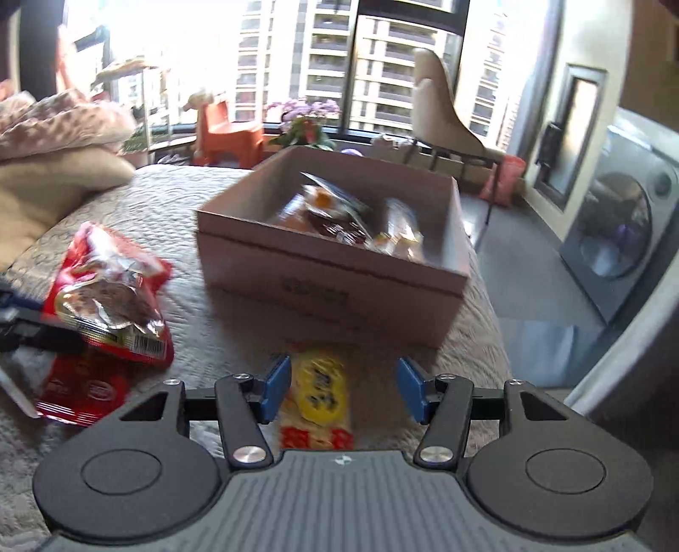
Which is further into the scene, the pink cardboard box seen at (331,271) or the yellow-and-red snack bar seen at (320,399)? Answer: The pink cardboard box.
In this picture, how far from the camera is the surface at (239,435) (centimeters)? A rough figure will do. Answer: Looks like 6 cm.
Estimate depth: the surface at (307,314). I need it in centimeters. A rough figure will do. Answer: Looks like 24 cm.
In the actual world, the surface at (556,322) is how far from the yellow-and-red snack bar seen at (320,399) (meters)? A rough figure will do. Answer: I'd say 1.31 m.
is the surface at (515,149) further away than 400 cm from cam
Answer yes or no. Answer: No.
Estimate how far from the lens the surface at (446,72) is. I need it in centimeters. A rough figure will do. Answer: Somewhere near 120 cm.
